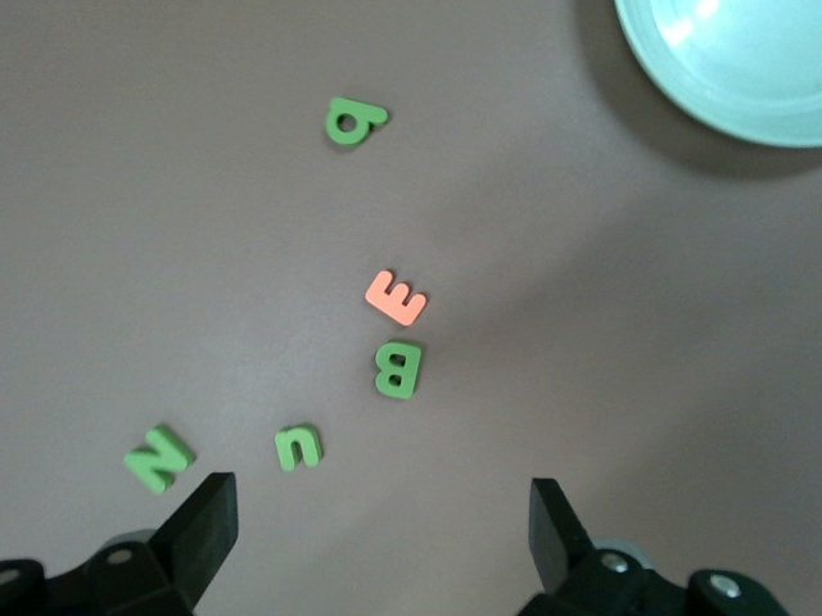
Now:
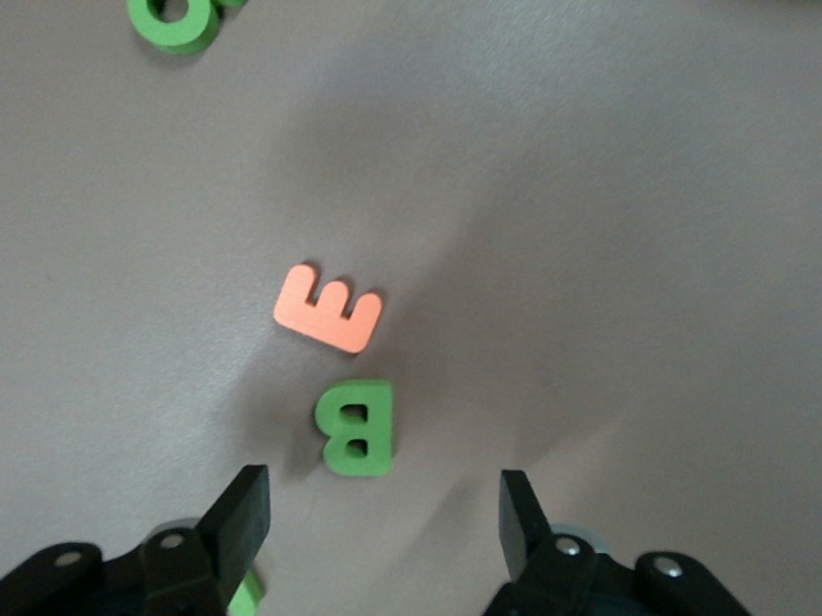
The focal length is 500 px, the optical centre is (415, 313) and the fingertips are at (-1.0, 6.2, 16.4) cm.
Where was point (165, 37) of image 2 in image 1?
[341, 139]
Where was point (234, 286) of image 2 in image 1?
[345, 276]
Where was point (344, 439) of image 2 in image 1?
[389, 373]
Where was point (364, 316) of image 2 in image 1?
[414, 306]
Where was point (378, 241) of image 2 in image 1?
[432, 265]
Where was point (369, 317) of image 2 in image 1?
[417, 307]
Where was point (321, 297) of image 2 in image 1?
[393, 290]
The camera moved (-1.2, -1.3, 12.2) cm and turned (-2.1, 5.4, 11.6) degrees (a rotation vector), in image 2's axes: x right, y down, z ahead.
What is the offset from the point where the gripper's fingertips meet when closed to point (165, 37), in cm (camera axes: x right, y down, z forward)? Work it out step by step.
Same point in image 1: (341, 139)
Lens distortion: small
Corrected for the turn = (341, 139) rotated by (2.1, -5.4, -11.6) degrees = (254, 138)
Parallax in y = 138 - 37 = 101 px
Pixels from centre = 138 - 313 = -175 px
Depth = (focal length * move down - pixels from centre * move ahead) / parallax = (500 * (-1.3) - (-175) * 12.2) / 101 = (-650 - (-2135)) / 101 = 1485 / 101 = 14.7 cm
Right of the camera ≈ -7.4 cm
Down from the camera ≈ -8.2 cm
Offset = (right, down, depth) - fingertips = (-7.4, -8.2, 14.7) - (-1.0, 6.2, 16.4) = (-6.4, -14.4, -1.7) cm
Would closing now pinch that exact spot? no
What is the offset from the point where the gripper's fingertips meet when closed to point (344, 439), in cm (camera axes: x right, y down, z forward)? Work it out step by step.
Same point in image 1: (389, 373)
Lens distortion: small
Corrected for the turn = (389, 373) rotated by (2.1, -5.4, -11.6) degrees = (353, 364)
Parallax in y = 364 - 439 = -75 px
Pixels from centre = 364 - 313 = 51 px
Depth = (focal length * move down - pixels from centre * move ahead) / parallax = (500 * (-1.3) - 51 * 12.2) / (-75) = (-650 - 622.2) / (-75) = -1272.2 / (-75) = 17.0 cm
Right of the camera = (x - centre x) * depth / focal length = (344 - 415) * 17.0 / 500 = -2.4 cm
Down from the camera = (y - centre y) * depth / focal length = (439 - 313) * 17.0 / 500 = 4.3 cm
Offset = (right, down, depth) - fingertips = (-2.4, 4.3, 17.0) - (-1.0, 6.2, 16.4) = (-1.4, -1.9, 0.6) cm
Would closing now pinch that exact spot? no
